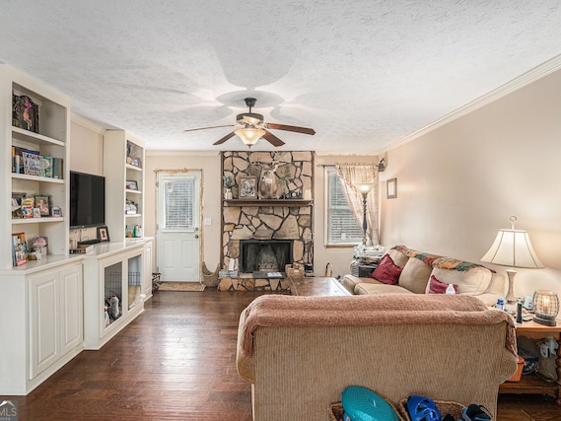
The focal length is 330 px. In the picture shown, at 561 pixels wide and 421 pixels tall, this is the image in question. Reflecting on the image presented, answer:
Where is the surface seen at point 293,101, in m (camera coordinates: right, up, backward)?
(0.12, 1.07, -3.19)

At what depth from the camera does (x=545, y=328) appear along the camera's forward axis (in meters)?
2.28

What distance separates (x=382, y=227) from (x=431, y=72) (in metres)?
3.71

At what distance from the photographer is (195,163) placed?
5.96 m

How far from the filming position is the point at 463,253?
11.6 ft

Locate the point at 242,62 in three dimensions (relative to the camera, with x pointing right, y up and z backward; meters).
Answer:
(-0.28, 1.06, -2.34)

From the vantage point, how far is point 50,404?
229cm

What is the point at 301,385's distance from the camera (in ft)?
5.26

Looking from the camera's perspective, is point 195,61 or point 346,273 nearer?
point 195,61

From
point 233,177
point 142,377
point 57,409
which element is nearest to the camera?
point 57,409

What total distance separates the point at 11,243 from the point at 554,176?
409 centimetres

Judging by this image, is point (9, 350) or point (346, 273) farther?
point (346, 273)

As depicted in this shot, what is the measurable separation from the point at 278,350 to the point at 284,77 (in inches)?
79.7

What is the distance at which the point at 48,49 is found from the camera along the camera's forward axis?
2.13 m

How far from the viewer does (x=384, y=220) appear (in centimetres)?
587

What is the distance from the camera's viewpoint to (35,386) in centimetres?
249

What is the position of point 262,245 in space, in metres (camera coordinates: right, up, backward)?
(-0.33, -0.66, -6.05)

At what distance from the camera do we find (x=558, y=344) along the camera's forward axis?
236 centimetres

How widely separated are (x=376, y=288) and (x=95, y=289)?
10.1 ft

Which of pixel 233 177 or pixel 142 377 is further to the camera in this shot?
pixel 233 177

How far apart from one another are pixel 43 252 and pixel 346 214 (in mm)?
4674

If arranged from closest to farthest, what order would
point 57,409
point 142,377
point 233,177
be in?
point 57,409 < point 142,377 < point 233,177

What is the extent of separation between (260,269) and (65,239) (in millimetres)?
3561
